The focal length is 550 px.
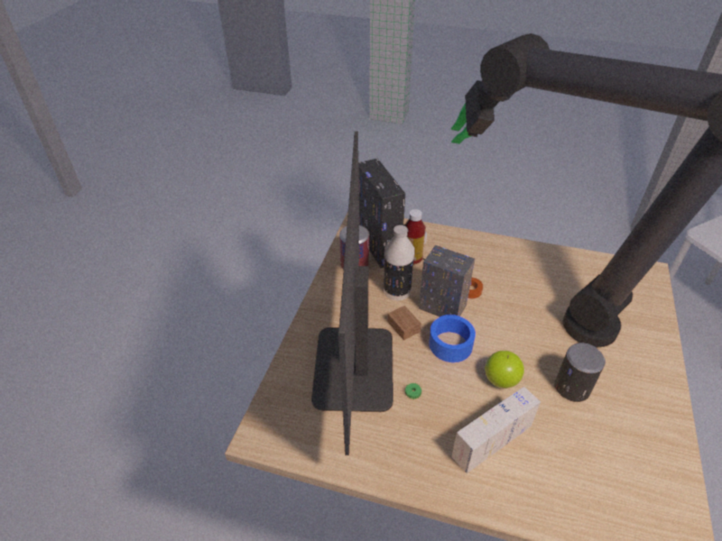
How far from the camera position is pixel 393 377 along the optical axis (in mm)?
1171

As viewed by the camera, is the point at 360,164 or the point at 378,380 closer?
the point at 378,380

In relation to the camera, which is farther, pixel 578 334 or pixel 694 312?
pixel 694 312

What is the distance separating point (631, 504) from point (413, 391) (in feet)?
1.44

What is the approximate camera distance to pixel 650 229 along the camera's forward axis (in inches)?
39.73

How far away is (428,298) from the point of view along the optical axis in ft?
4.21

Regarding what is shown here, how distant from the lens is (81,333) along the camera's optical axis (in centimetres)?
246.3

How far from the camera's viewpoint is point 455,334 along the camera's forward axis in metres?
1.27

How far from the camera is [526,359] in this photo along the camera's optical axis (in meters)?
1.21

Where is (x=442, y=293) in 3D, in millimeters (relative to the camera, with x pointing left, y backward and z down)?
(-186, -1250, 52)

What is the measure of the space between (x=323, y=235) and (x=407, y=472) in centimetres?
203.0

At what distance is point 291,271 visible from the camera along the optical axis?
9.016 feet

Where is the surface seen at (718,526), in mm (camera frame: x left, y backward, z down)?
(-1199, -1836, 857)

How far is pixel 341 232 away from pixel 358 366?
37.1 cm

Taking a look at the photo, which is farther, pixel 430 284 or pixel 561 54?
pixel 430 284

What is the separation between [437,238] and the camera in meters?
1.52

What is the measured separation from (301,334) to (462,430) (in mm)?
448

